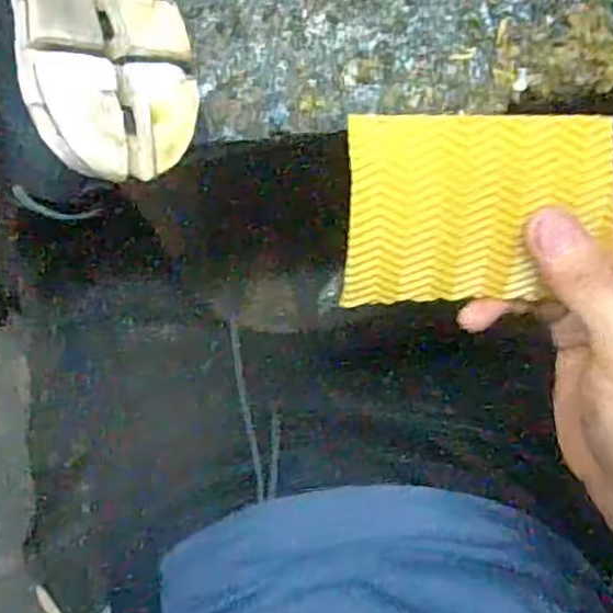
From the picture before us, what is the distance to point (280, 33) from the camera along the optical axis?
0.372m

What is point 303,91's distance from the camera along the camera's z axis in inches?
14.83

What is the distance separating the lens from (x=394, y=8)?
0.370 metres

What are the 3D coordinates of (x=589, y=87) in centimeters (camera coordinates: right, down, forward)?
(14.7, -11.5, 37.5)

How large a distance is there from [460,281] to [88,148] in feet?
0.529

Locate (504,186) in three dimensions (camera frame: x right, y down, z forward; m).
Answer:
(0.076, -0.047, 0.278)

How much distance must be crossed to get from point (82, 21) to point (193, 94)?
5.8 centimetres

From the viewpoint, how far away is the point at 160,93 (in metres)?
0.315

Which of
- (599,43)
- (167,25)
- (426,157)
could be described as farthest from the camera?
(599,43)

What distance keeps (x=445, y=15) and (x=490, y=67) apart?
35mm

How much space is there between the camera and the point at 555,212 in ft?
0.919

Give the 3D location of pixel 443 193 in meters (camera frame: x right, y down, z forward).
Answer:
(0.053, -0.045, 0.282)

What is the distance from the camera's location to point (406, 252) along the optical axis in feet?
0.968

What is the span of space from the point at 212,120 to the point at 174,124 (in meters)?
0.060

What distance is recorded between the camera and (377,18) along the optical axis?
37.1cm

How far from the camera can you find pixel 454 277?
0.988 ft

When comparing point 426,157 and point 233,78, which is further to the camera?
point 233,78

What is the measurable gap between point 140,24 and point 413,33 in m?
0.140

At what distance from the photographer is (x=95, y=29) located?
0.298 m

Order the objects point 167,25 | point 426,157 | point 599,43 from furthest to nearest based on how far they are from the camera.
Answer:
point 599,43 → point 167,25 → point 426,157

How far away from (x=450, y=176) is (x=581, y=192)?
0.169 feet

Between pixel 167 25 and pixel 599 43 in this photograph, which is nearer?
pixel 167 25
